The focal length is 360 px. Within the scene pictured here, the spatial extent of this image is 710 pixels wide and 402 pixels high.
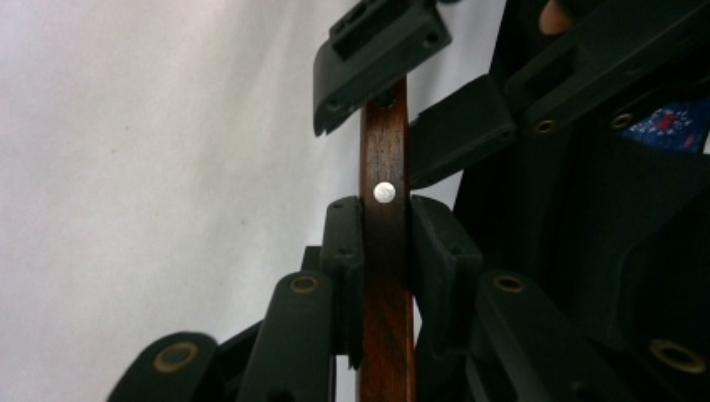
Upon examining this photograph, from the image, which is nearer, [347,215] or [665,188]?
[347,215]

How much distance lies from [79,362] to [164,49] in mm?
125

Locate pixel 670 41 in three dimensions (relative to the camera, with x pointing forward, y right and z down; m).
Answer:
(0.083, 0.073, -0.037)

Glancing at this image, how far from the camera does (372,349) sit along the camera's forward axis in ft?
0.272

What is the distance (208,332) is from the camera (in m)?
0.145

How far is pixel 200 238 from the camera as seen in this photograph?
14.6cm

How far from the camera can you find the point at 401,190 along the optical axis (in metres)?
0.089

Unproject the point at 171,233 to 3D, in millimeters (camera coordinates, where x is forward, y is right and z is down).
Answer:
(144, -73, 13)

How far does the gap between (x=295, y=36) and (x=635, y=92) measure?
0.126 metres

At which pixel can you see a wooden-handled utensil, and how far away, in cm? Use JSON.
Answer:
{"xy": [385, 243], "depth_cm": 8.6}

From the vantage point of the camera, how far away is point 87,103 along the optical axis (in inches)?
5.49

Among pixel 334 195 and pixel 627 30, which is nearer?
pixel 627 30

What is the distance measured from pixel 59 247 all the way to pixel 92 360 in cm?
4.5

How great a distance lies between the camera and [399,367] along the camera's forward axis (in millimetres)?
83

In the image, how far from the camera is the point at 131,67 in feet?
0.470

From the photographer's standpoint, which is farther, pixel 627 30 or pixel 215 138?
pixel 215 138

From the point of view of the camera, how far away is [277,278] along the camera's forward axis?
0.498ft
